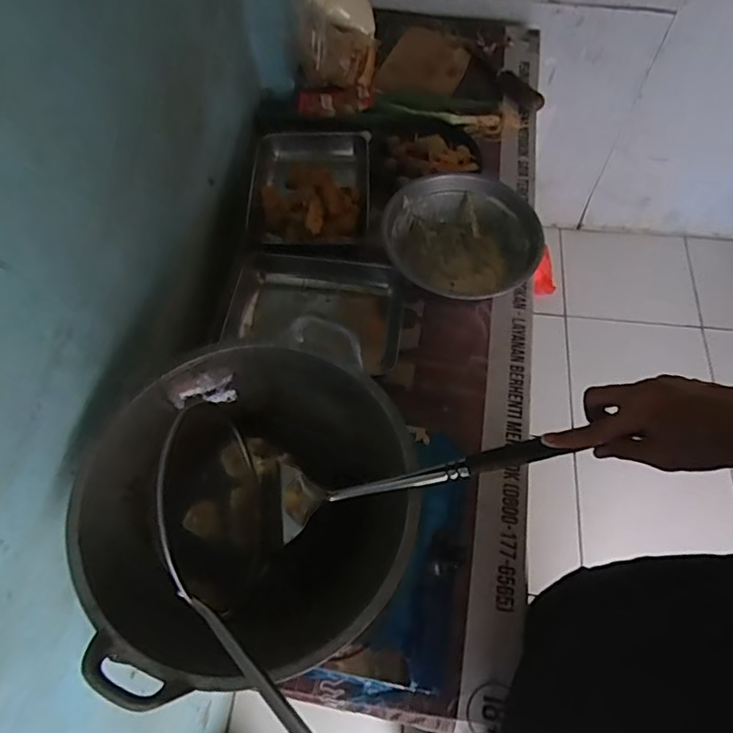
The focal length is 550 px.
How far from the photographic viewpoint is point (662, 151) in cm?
154.2

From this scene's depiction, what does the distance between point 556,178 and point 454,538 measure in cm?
132.6

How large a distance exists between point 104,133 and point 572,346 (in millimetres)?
1367

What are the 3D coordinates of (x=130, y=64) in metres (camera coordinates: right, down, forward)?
(-0.277, -0.354, 0.649)

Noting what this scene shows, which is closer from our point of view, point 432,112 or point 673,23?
point 432,112

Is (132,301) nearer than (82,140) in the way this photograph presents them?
No

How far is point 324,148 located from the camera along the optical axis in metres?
0.997

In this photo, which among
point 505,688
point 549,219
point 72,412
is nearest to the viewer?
point 72,412

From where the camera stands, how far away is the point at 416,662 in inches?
22.18

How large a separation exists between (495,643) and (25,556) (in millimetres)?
508

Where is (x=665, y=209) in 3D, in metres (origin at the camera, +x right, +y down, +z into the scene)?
(0.916, -0.482, 1.697)

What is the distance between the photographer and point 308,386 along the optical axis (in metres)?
0.609

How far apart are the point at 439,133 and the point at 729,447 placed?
2.682 ft

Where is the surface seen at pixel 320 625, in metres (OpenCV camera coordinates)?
(-0.046, 0.259, 0.552)

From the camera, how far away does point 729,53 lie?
129.5 centimetres

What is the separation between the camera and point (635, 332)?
5.282 ft

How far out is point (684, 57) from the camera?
1.321 meters

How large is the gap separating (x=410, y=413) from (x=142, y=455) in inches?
14.35

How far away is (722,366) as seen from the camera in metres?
1.556

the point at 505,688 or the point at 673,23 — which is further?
the point at 673,23

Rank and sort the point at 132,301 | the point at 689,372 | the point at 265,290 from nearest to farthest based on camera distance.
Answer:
the point at 132,301 → the point at 265,290 → the point at 689,372

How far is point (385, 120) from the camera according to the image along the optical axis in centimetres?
103.5

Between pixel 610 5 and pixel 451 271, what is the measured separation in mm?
819
